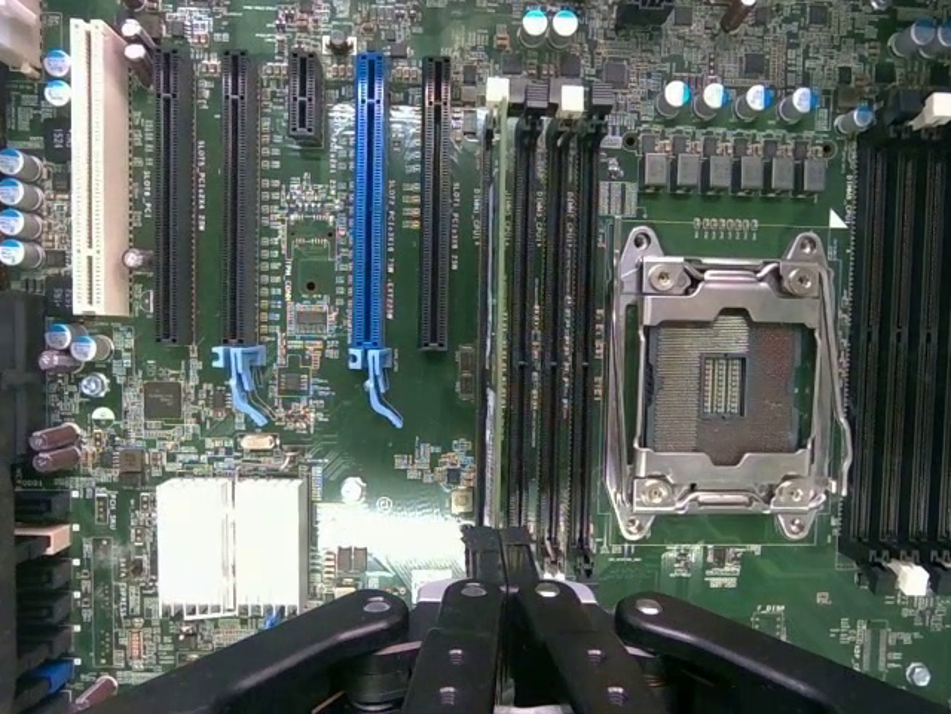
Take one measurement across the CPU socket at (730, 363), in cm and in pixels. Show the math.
Real span ≈ 8.3 cm
Opposite edges: (726, 512), (733, 260)
Apparent span = sqrt((733 - 726)^2 + (512 - 260)^2) = 252 px
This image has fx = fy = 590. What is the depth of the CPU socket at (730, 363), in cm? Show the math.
Depth = focal length * real span / apparent span = 590 * 8.3 / 252 = 19.4 cm
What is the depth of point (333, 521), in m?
0.192
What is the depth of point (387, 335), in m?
0.190
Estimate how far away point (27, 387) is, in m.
0.176
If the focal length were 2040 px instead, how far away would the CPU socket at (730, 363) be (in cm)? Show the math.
Depth = focal length * real span / apparent span = 2040 * 8.3 / 252 = 67.2 cm
